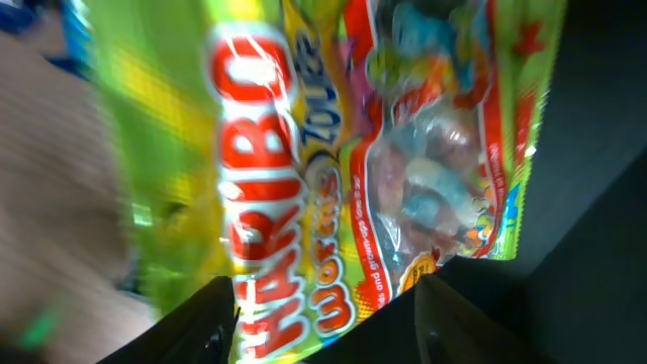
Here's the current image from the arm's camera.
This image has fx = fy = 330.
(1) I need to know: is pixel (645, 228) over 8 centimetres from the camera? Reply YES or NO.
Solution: YES
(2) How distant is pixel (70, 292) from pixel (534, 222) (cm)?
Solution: 31.4 centimetres
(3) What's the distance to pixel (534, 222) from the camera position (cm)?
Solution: 17.8 centimetres
